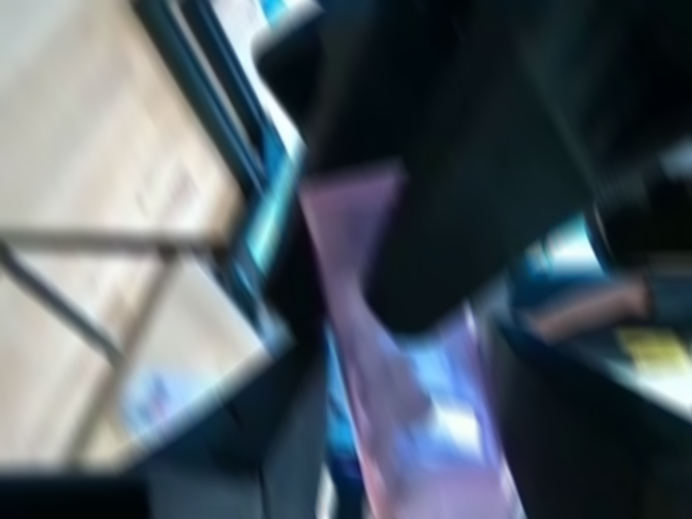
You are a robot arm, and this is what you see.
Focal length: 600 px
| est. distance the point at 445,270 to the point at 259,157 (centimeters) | 56.7 |
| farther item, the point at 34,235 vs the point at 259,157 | point at 259,157 |
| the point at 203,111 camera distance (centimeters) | 55.8 |
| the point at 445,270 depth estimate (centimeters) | 8.9 |
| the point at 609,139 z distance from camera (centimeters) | 9.8 |
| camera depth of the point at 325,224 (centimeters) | 9.7 |
